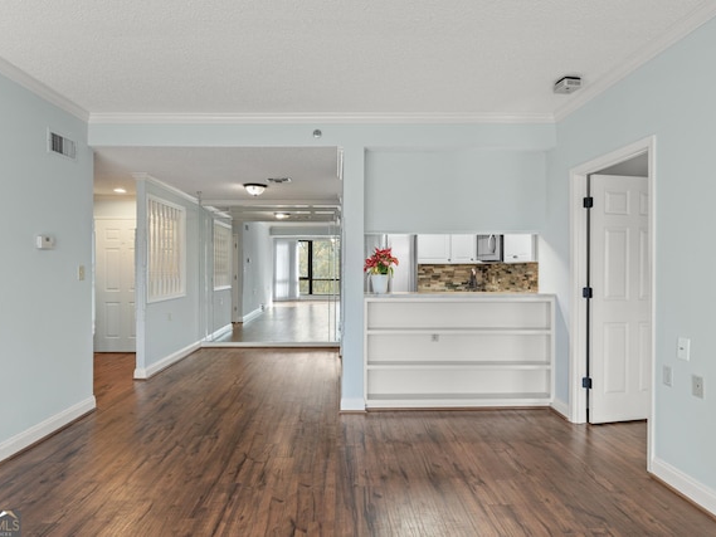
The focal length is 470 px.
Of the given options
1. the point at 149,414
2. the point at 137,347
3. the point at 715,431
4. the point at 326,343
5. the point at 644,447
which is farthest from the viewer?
the point at 326,343

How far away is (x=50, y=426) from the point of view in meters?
3.72

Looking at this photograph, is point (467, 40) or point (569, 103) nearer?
point (467, 40)

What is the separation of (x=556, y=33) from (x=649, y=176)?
111cm

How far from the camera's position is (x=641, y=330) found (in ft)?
13.6

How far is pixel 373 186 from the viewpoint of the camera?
15.2 feet

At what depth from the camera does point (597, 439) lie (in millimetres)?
3724

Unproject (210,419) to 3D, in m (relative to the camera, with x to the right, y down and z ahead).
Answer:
(-1.31, 1.34, 4.13)

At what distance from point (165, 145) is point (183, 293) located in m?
3.15

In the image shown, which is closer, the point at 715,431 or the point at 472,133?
the point at 715,431

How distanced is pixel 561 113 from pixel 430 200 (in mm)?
1387

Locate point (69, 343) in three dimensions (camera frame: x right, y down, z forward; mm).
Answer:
(-2530, 662, 4044)

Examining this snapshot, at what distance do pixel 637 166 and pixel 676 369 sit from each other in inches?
80.3

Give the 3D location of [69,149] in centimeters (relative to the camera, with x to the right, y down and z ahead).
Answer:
(-253, -105, 404)

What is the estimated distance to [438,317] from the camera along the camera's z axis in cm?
466

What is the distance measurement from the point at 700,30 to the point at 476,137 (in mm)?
1928

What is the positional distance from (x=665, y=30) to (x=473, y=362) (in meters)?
2.96

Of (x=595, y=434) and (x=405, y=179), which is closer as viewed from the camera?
(x=595, y=434)

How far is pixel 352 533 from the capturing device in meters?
2.34

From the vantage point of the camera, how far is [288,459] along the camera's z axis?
10.7 feet

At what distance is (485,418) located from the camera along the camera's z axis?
424 centimetres

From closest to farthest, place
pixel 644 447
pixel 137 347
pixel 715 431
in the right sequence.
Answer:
pixel 715 431, pixel 644 447, pixel 137 347

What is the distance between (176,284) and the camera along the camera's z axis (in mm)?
6818
